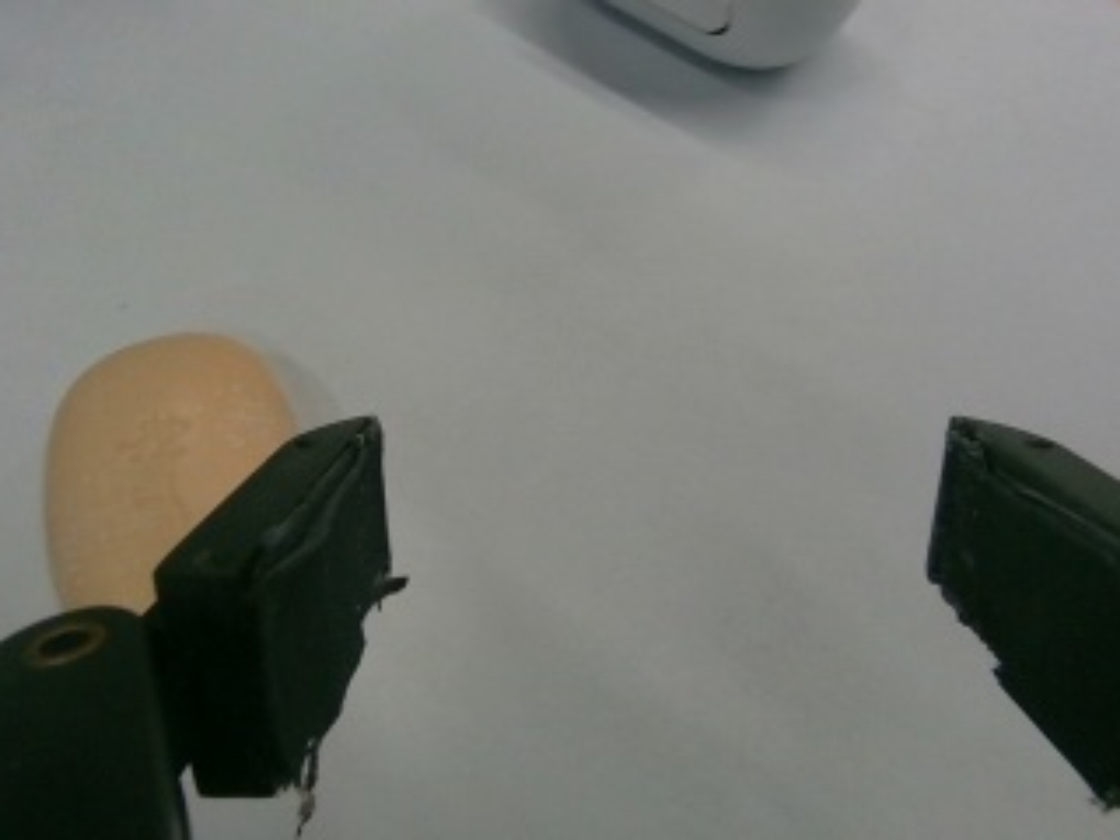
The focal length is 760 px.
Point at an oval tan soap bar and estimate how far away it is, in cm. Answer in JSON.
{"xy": [176, 418], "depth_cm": 18.0}
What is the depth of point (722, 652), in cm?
18.7
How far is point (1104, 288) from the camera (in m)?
0.248
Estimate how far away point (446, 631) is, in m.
0.186
